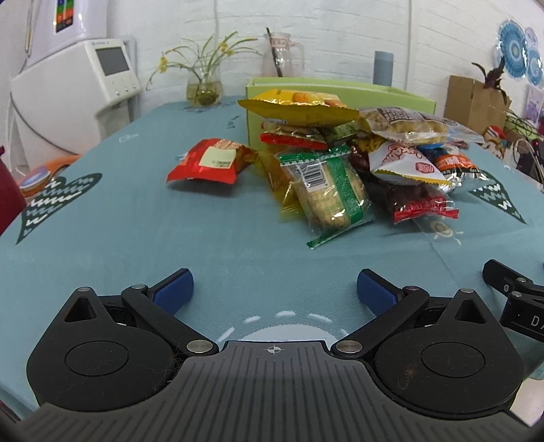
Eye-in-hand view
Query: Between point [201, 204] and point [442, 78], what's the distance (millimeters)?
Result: Around 1040 millimeters
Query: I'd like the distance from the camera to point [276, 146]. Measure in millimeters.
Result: Around 245 millimeters
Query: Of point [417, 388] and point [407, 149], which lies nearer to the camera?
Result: Point [417, 388]
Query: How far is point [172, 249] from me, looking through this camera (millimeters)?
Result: Around 183 millimeters
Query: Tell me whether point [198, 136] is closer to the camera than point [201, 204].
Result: No
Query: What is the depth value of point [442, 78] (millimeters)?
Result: Around 750 millimeters
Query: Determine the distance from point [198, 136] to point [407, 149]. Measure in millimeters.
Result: Around 342 millimeters
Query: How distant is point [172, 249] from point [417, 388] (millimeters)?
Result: Around 182 millimeters
